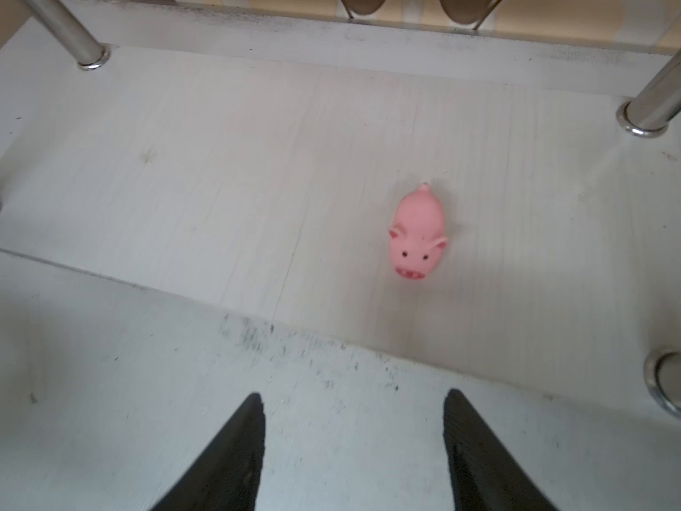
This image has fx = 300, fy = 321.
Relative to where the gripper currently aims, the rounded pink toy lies 4 cm right and 2 cm up.
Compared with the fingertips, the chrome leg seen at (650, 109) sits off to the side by 19 cm right.
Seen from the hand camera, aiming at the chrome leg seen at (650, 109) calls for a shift up.
